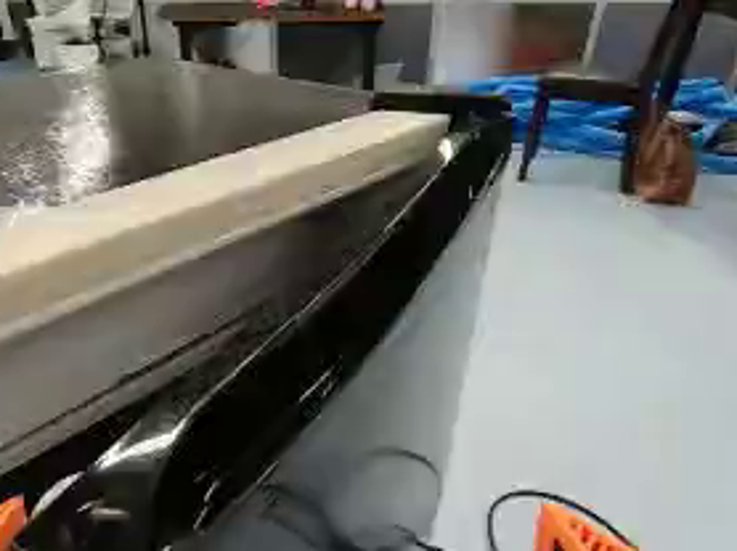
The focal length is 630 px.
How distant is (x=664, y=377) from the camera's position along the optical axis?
1.710m

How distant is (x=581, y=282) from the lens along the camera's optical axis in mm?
2194

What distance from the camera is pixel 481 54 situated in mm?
3803

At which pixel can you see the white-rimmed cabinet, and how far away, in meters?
(75, 250), 0.260 meters

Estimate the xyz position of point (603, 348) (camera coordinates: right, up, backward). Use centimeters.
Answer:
(63.3, -21.2, -182.3)

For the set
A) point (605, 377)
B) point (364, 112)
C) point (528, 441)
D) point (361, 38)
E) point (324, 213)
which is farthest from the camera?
point (361, 38)

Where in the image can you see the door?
[430,305]

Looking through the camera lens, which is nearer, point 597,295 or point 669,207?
point 597,295

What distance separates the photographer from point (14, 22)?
4900 millimetres

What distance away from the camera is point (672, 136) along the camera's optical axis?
2864mm

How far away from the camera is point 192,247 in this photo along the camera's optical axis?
320mm

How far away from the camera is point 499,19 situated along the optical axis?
3743mm

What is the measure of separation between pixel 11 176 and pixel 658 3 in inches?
162.93

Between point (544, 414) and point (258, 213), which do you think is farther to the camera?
point (544, 414)

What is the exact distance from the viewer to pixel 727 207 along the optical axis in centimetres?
294.3

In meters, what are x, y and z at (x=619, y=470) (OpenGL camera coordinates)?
(0.521, -0.415, -1.358)

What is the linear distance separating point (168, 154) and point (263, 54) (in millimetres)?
3296

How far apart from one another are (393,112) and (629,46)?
384.7cm

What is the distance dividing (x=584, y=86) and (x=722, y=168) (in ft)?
2.858
